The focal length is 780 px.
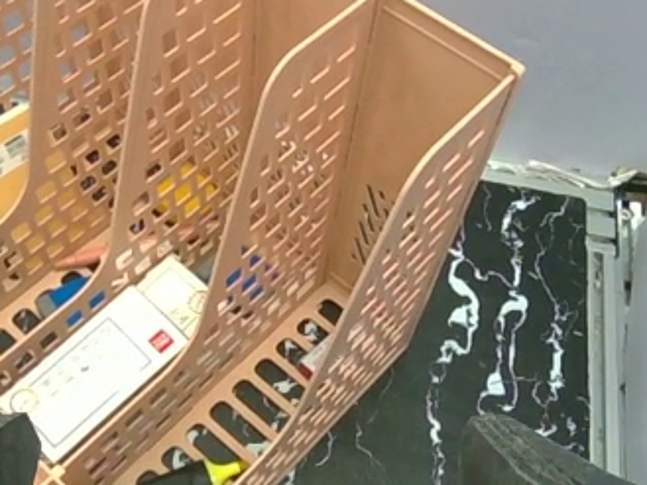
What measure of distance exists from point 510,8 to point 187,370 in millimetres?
359

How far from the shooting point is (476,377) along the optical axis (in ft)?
1.91

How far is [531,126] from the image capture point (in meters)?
0.69

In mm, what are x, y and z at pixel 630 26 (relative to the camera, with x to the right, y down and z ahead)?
(225, -157, 603)

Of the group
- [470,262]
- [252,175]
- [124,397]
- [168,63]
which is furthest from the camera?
[470,262]

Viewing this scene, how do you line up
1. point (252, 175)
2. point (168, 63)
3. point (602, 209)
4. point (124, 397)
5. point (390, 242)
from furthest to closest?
point (602, 209)
point (124, 397)
point (168, 63)
point (252, 175)
point (390, 242)

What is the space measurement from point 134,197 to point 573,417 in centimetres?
35.4

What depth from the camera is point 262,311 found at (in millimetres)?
533

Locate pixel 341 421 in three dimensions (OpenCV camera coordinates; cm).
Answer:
(1.3, 13.0, 55.2)

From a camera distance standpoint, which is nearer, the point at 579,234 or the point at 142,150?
the point at 142,150

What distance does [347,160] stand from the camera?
1.620 ft

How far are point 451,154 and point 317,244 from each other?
0.20 m

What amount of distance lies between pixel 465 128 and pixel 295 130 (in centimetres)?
9.5

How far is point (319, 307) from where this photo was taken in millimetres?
601

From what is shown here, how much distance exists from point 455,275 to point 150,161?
11.01 inches

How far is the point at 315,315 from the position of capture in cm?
59.5

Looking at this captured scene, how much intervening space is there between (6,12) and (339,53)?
0.26 m

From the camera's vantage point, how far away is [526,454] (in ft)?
0.39

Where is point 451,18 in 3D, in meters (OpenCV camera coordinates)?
(0.097, -0.170, 0.626)

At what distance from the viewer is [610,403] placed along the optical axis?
596mm

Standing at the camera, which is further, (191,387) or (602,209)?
(602,209)

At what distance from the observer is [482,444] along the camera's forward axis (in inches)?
5.43
